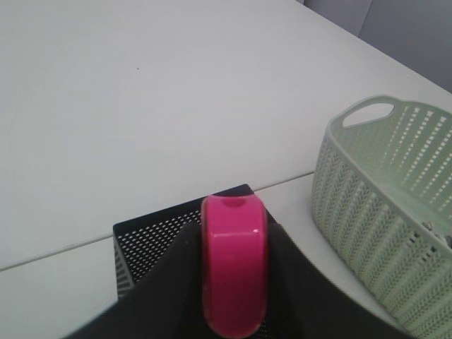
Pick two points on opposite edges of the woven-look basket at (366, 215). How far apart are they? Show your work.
Physical span: about 17.1 cm
Opposite edges: (382, 96), (382, 304)
Span in pixels = 304 - 96 = 208 px
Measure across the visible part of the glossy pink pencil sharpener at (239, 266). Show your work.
Physical span: about 1.9 cm
Opposite edges: (203, 267), (267, 266)
Span in pixels = sqrt((267 - 203)^2 + (267 - 266)^2) = 64 px
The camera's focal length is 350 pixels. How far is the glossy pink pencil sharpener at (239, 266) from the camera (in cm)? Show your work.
Depth = focal length * physical span / span in pixels = 350 * 1.9 / 64 = 10.4 cm
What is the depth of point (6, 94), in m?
0.386
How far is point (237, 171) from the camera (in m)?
0.352
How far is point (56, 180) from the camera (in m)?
0.305
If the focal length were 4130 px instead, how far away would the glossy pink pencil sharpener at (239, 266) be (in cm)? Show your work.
Depth = focal length * physical span / span in pixels = 4130 * 1.9 / 64 = 122.6 cm
